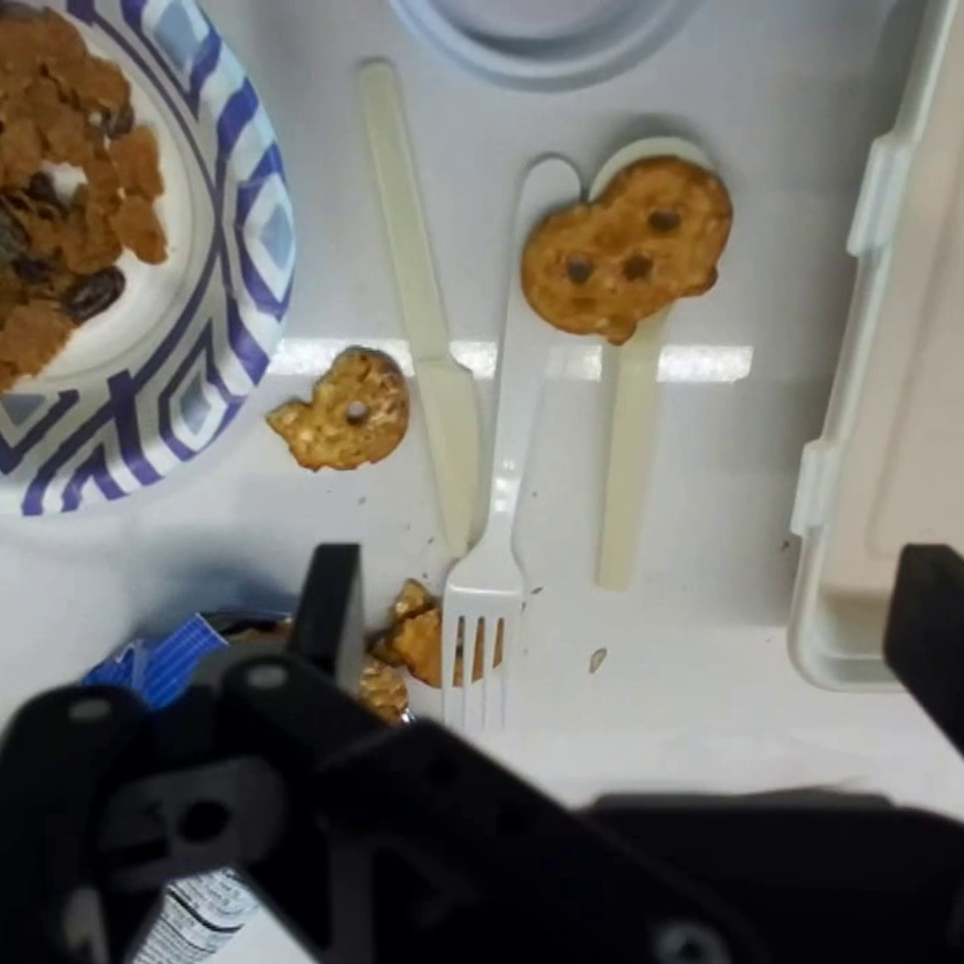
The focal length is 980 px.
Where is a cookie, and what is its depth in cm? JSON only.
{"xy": [624, 252], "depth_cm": 27.6}
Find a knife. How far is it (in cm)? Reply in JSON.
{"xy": [446, 379], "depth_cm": 29.5}
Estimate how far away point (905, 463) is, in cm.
32.1
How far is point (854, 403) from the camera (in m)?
0.283
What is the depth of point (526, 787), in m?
0.089
